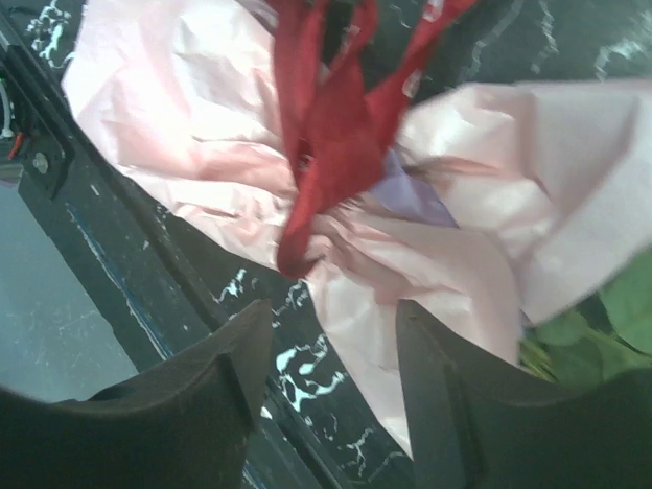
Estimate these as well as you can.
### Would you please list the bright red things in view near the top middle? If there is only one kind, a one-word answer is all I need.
Ribbon

### I wonder if the paper at (576,152) is further away from the camera than point (215,308). (yes/no)
no

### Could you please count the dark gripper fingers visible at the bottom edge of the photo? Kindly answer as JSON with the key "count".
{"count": 2}

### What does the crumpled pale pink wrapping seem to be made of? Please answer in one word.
Paper

